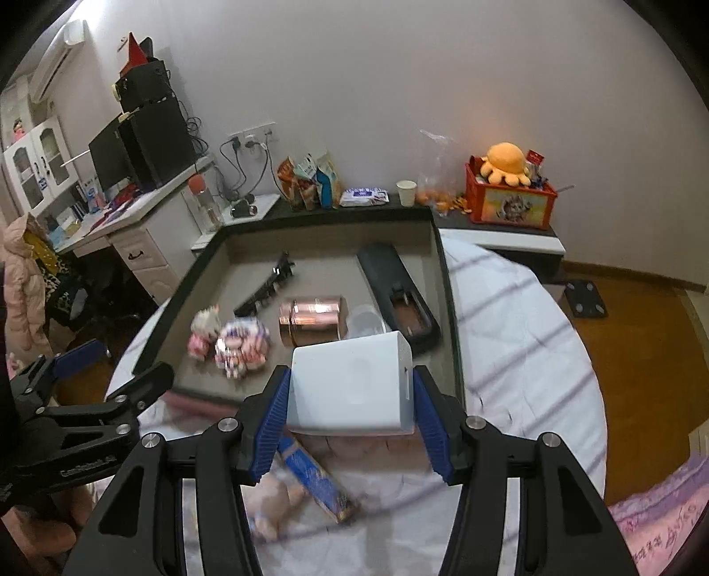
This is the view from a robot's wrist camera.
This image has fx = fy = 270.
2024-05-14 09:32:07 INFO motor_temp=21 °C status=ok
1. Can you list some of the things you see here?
There is a white block in a gripper, a dark-rimmed box holding a copper-coloured cylinder and other small items, an orange octopus toy, a red bin, a paper cup, snack packets and a computer monitor.
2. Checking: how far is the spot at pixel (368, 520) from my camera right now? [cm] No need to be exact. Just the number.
15
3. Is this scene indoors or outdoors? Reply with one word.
Indoors
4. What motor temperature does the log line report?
The log line reports a motor temperature of 21 °C.
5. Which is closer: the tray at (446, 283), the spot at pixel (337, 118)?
tray at (446, 283)
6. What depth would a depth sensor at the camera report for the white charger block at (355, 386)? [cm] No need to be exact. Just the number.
10
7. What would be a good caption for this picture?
A gripper holds a white block over a box of assorted items in a lived-in room.
